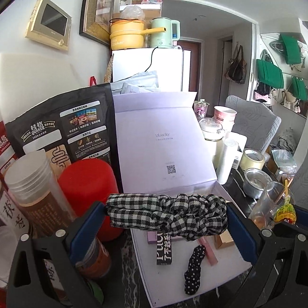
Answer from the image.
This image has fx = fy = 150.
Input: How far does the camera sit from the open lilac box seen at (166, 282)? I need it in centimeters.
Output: about 18 centimeters
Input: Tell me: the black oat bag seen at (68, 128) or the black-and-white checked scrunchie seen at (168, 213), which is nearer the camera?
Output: the black-and-white checked scrunchie
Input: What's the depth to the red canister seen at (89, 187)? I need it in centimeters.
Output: about 19 centimeters
